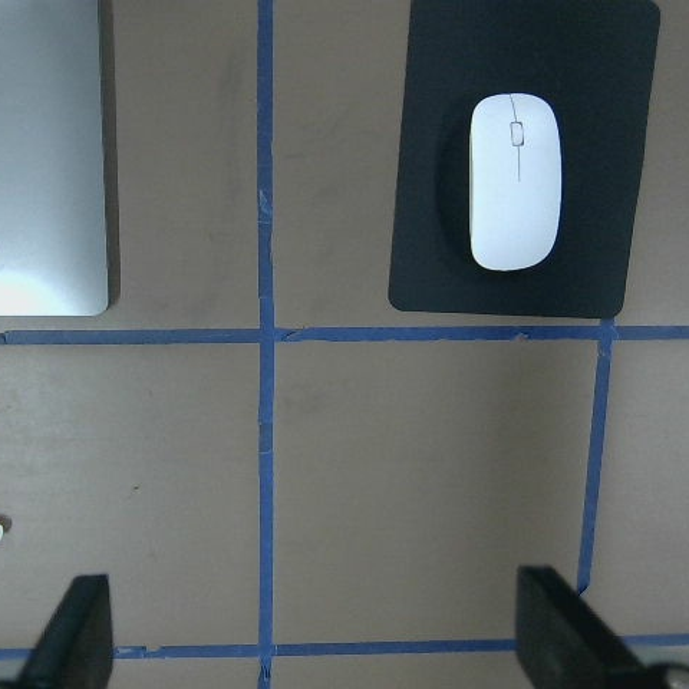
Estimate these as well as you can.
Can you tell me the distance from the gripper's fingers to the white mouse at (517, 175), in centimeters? The white mouse at (517, 175) is 34.0 centimeters away.
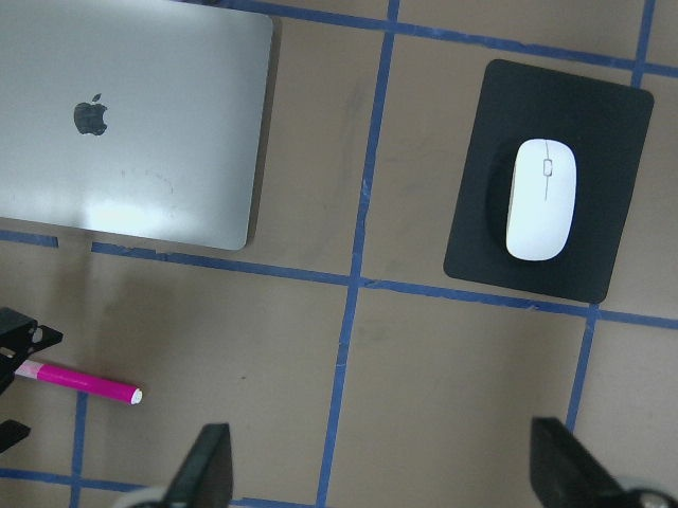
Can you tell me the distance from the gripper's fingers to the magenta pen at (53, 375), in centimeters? The magenta pen at (53, 375) is 42.4 centimeters away.
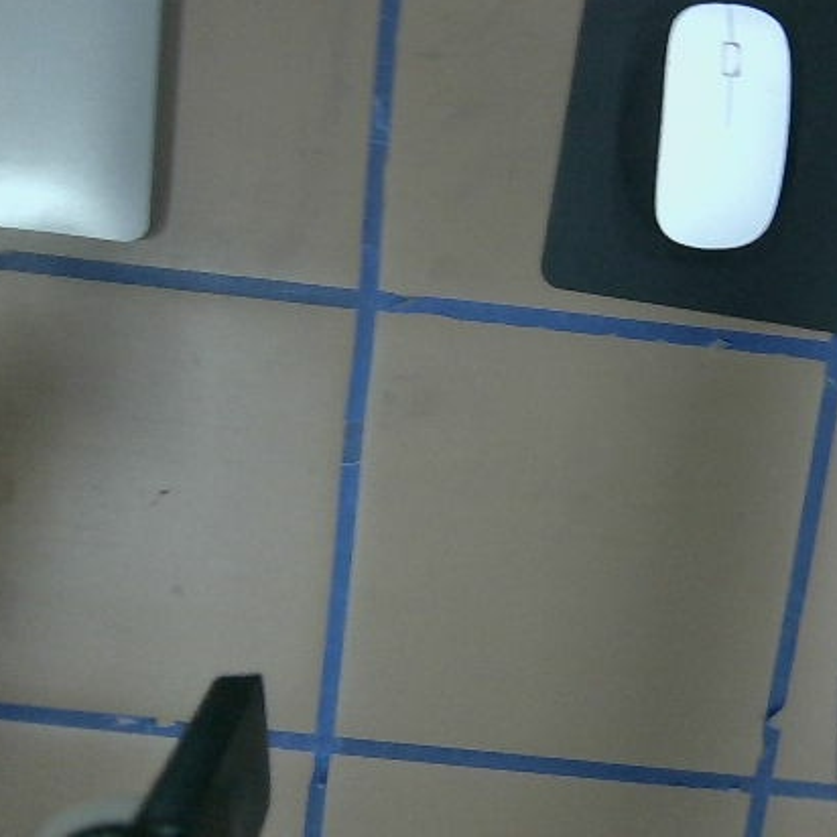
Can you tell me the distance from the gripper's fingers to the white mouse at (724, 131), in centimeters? The white mouse at (724, 131) is 32.7 centimeters away.
